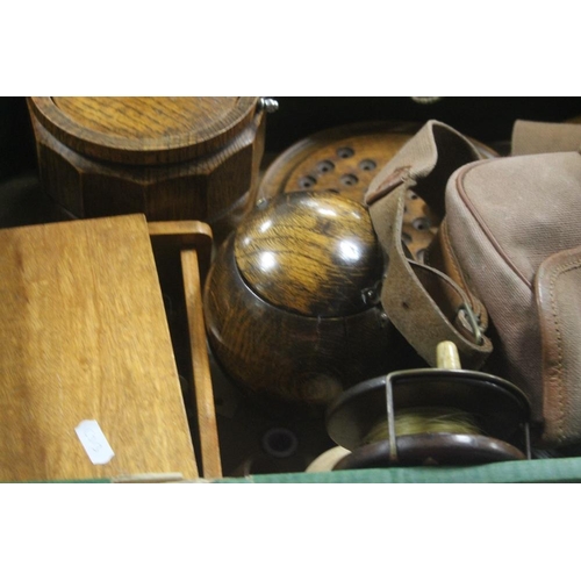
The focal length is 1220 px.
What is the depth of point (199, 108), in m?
0.808
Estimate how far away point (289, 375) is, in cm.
74.0
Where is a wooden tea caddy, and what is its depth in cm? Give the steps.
Position in the image: (151, 155)
Opposite edges: (37, 150), (258, 162)
Size in the image = sqrt((258 - 37)^2 + (162 - 150)^2) = 221 px
Physical size ≈ 14.4 cm
Depth = focal length * physical size / size in the image = 1220 * 14.4 / 221 = 79.5 cm
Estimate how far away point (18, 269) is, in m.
0.725
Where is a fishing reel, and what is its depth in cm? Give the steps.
Position in the image: (431, 418)
Opposite edges: (327, 423), (529, 414)
Size in the image = sqrt((529 - 327)^2 + (423 - 414)^2) = 202 px
Physical size ≈ 10.6 cm
Depth = focal length * physical size / size in the image = 1220 * 10.6 / 202 = 64.0 cm
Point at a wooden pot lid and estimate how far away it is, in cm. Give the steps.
Position in the image: (143, 124)
Opposite edges: (38, 120), (245, 124)
Size in the image = sqrt((245 - 38)^2 + (124 - 120)^2) = 207 px
Physical size ≈ 13.4 cm
Depth = focal length * physical size / size in the image = 1220 * 13.4 / 207 = 79.0 cm
